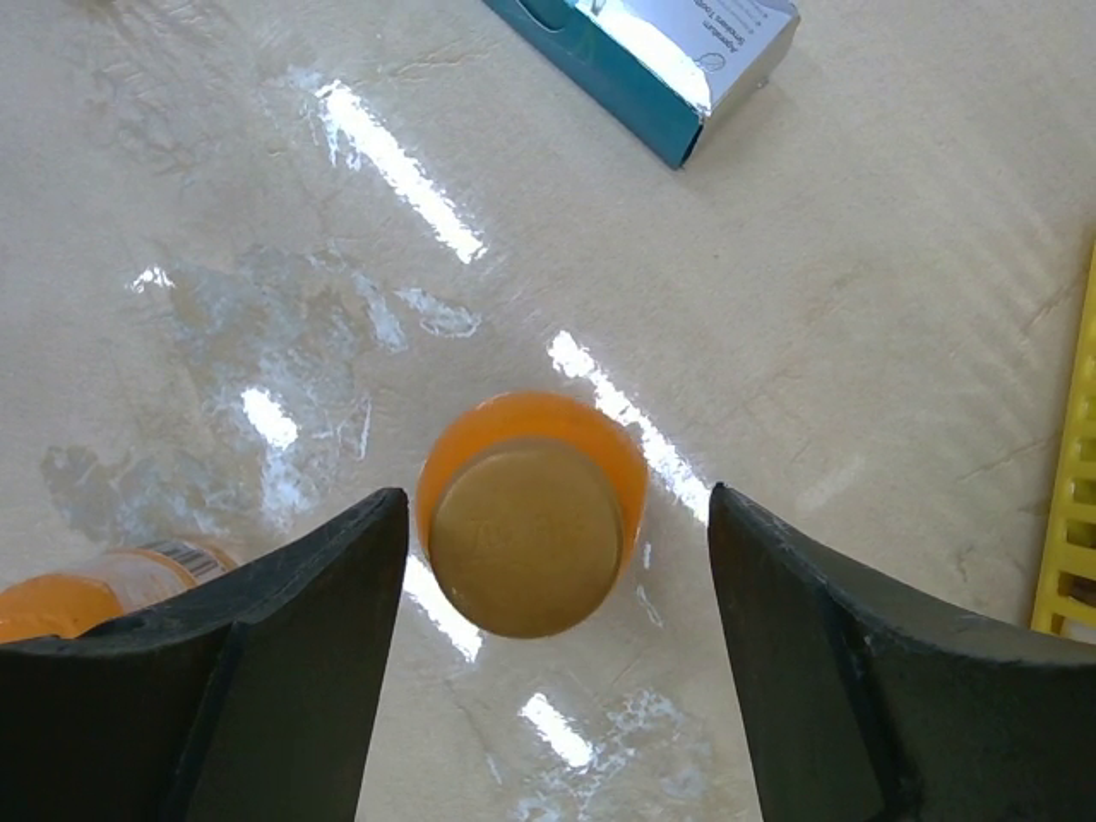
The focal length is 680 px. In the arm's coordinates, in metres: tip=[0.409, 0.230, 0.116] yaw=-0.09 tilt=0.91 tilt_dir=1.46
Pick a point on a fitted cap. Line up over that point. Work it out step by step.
Fitted cap: at (523, 536)
Where the gripper would land: (555, 502)
Gap right in the picture ≈ -0.007 m
Gap up in the picture ≈ -0.005 m
Picture right, in the arm's axes = (cos(yaw), sin(yaw)) = (cos(-0.09), sin(-0.09)) = (0.996, -0.090)
Picture up, in the arm's axes = (-sin(yaw), cos(yaw)) = (0.090, 0.996)
Move = gap right × picture right + gap up × picture up = -0.007 × (0.996, -0.090) + (-0.005) × (0.090, 0.996) = (-0.007, -0.004) m
New position = tip + move = (0.409, 0.230) + (-0.007, -0.004) = (0.402, 0.226) m
Length of the move = √((-0.007)² + (-0.004)²) = 0.008 m
Lined up before the move (within 0.02 m)? 0.008 < 0.02, so yes
